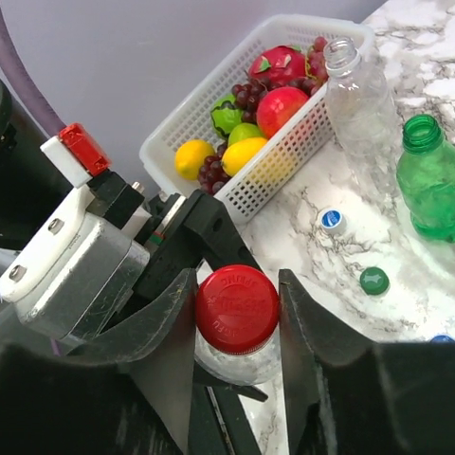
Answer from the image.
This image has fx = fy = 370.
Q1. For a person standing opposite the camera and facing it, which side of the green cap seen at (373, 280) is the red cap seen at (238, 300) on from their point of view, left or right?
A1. right

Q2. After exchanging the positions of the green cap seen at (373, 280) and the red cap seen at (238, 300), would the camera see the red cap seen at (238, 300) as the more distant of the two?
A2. yes

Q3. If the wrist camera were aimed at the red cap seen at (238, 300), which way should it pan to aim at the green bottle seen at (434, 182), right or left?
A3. right

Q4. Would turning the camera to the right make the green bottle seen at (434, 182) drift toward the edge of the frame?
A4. no

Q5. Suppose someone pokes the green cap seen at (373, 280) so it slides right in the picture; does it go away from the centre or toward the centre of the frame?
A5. away from the centre

